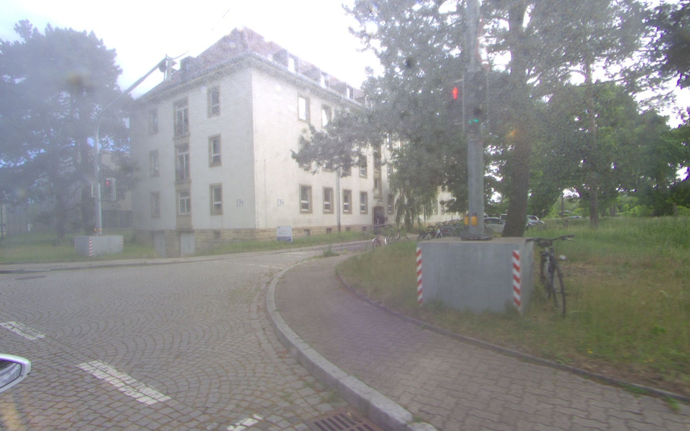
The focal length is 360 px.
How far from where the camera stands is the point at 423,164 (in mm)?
26857

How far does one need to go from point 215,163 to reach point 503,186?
2044 cm

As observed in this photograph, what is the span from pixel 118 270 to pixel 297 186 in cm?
1665

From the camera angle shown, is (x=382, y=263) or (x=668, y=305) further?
(x=382, y=263)

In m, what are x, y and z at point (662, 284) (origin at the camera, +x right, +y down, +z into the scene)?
(5.70, 1.19, 6.36)

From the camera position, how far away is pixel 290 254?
54.1ft

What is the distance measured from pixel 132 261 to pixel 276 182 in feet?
40.6

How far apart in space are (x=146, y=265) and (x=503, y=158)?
66.7 feet

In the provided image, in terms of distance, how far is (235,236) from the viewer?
25.3 m

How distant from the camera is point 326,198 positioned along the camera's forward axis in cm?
3246

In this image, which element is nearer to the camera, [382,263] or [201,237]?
[382,263]

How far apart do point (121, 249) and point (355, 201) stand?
2120cm

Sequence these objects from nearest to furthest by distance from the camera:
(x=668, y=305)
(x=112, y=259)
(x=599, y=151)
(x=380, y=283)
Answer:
(x=668, y=305) < (x=380, y=283) < (x=599, y=151) < (x=112, y=259)

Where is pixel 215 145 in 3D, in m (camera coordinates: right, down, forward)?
(-9.77, -5.06, 27.14)

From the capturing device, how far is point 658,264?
862 centimetres

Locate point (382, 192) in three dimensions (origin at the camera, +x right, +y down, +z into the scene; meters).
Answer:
(4.06, -2.34, 38.91)

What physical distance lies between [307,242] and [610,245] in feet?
52.8

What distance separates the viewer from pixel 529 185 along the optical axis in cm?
1218

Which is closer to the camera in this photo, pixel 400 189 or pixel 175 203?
pixel 175 203

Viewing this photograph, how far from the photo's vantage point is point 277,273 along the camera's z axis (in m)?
10.9

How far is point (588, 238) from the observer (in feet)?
45.5

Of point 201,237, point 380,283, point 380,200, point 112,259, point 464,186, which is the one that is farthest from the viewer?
point 380,200

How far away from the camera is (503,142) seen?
22231 mm
